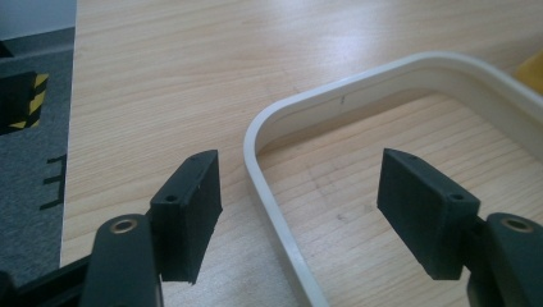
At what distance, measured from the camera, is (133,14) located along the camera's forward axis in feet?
0.979

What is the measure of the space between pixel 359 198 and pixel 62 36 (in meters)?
1.576

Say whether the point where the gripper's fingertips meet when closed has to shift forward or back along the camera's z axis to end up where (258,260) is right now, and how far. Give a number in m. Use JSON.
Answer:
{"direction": "forward", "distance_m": 0.033}

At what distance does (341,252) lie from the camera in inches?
5.77

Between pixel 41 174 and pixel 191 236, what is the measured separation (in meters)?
1.116

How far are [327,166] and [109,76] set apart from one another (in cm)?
20.1

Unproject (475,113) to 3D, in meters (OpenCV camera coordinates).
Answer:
(0.149, -0.030, 0.202)

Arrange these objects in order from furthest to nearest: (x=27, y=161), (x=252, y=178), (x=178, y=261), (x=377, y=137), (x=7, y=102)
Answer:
1. (x=7, y=102)
2. (x=27, y=161)
3. (x=377, y=137)
4. (x=252, y=178)
5. (x=178, y=261)

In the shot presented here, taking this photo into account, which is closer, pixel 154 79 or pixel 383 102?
pixel 383 102

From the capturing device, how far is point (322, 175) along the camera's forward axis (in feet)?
0.572

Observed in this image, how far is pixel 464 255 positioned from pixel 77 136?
231 mm

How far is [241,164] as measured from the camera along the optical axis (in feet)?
0.599

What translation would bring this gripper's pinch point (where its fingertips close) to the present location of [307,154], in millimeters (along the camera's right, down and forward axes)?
(14, -7, 70)

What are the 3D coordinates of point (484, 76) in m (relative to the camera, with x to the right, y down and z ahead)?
(0.143, -0.052, 0.186)

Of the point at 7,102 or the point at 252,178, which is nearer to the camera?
the point at 252,178

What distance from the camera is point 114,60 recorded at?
252 mm

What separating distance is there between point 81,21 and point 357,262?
0.351 m

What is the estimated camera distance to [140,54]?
10.09 inches

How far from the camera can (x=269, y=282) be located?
0.140m

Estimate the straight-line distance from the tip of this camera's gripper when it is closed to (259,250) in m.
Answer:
0.060

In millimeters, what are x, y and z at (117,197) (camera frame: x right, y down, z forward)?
(-95, 27, 170)

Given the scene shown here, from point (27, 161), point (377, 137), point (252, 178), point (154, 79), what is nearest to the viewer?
point (252, 178)

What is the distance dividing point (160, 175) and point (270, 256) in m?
0.087

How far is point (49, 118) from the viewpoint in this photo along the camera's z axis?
104.7 centimetres

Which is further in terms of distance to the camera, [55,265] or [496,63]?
[55,265]

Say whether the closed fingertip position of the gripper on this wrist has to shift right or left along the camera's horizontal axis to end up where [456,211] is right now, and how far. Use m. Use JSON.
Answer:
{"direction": "right", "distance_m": 0.036}

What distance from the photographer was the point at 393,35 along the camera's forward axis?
0.263 metres
